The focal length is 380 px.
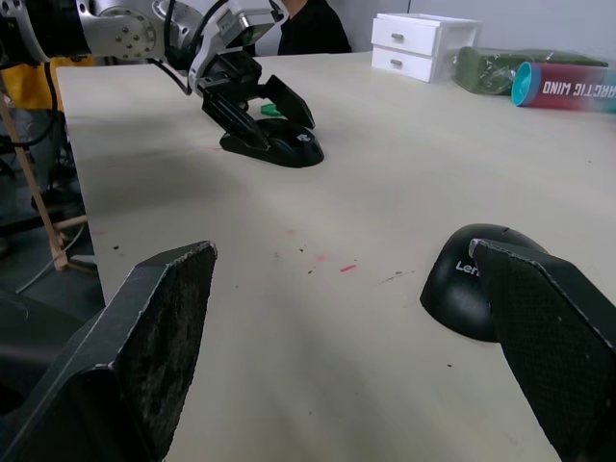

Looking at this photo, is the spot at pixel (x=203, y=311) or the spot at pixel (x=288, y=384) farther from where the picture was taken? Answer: spot at pixel (x=288, y=384)
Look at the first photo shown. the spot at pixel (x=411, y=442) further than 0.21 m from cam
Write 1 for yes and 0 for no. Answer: 0
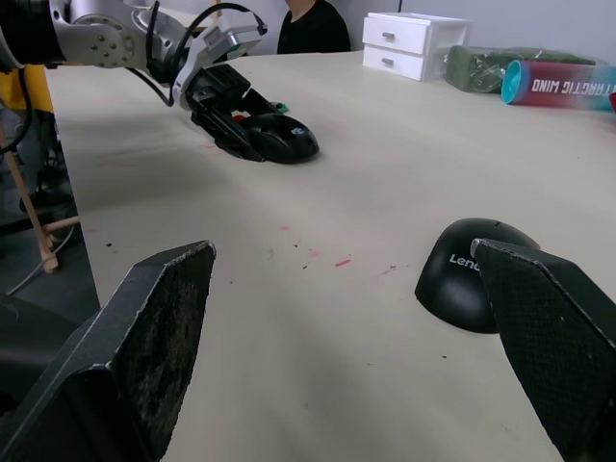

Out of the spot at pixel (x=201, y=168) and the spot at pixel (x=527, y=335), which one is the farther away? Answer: spot at pixel (x=201, y=168)
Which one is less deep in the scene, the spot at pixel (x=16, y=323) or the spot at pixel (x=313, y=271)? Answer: spot at pixel (x=313, y=271)
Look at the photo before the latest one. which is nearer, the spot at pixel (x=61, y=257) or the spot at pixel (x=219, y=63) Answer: spot at pixel (x=219, y=63)
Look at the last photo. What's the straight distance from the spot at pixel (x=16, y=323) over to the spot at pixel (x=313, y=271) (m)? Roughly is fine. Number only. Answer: 0.32
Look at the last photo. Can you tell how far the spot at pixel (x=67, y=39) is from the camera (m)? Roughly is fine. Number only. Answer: 0.33
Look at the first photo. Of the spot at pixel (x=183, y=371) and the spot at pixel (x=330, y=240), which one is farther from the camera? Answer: spot at pixel (x=330, y=240)
